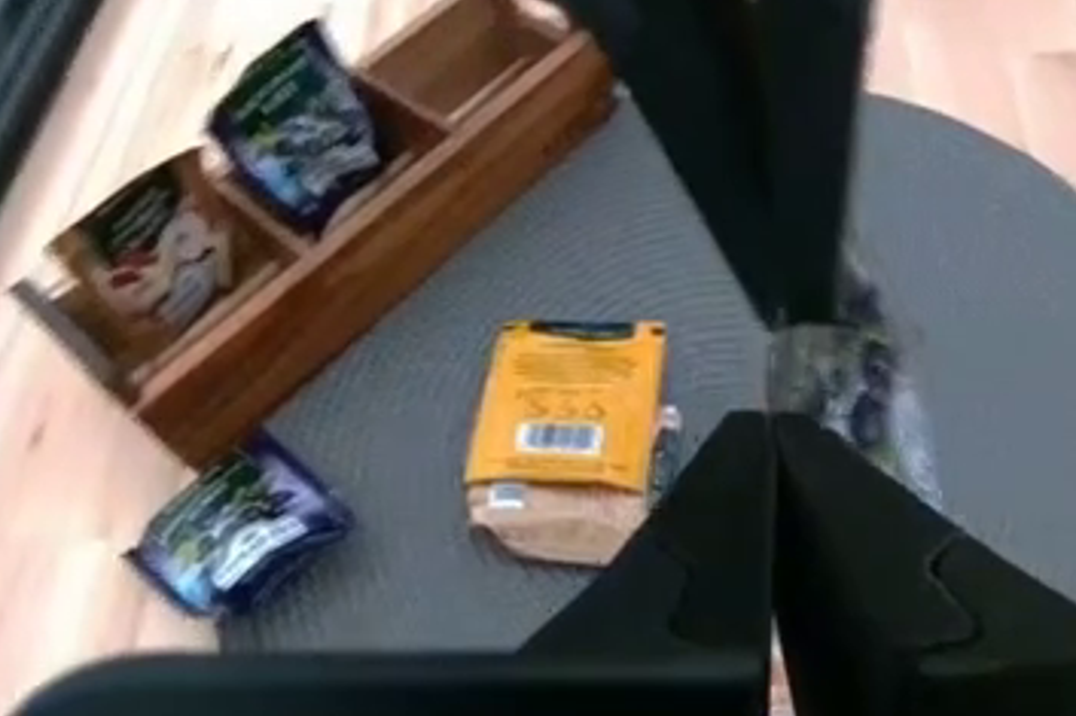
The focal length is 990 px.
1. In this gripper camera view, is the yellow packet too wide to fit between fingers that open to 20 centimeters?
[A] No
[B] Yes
[A] No
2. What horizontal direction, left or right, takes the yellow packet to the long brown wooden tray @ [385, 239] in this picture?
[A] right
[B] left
[B] left
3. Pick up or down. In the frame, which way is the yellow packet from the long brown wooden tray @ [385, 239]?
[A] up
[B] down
[B] down
